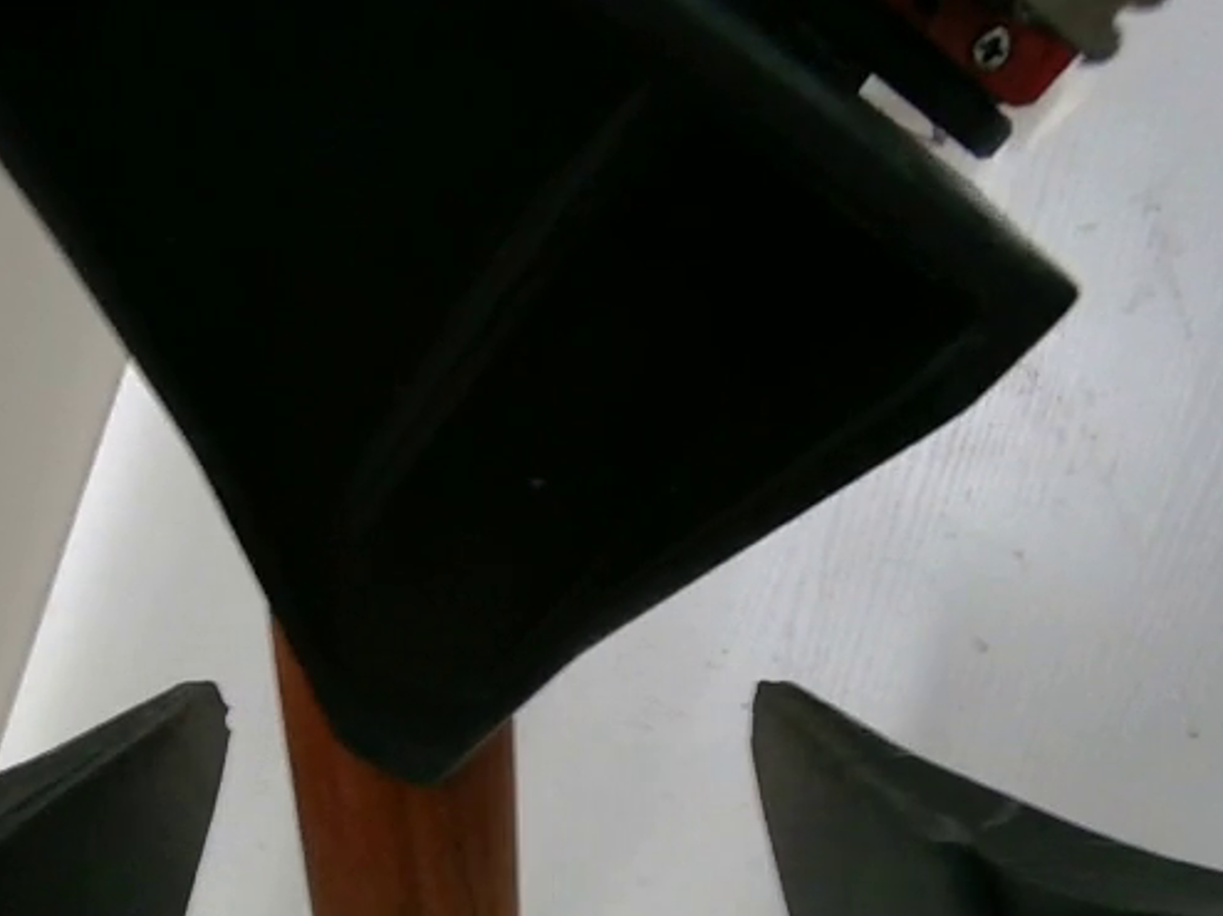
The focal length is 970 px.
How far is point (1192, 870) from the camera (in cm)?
7.5
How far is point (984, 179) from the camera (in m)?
0.339
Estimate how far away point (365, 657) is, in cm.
9.8
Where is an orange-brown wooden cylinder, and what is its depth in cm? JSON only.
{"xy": [409, 867], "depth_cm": 12.3}
